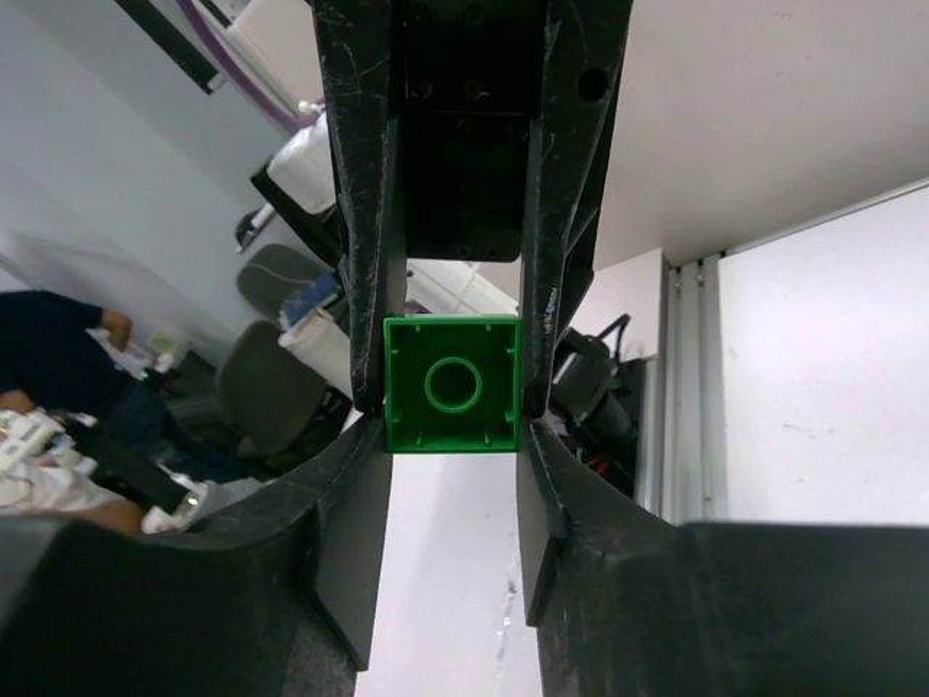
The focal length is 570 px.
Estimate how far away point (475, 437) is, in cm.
13.9
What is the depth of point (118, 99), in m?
2.272
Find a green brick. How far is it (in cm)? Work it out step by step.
Location: (453, 366)
Edges: (452, 317), (452, 452)
Size in pixels = 452 − 317 = 135 px
Physical size ≈ 3.2 cm
Depth = focal length × physical size ÷ size in pixels = 570 × 3.2 ÷ 135 = 13.5 cm
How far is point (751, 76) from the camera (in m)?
0.593
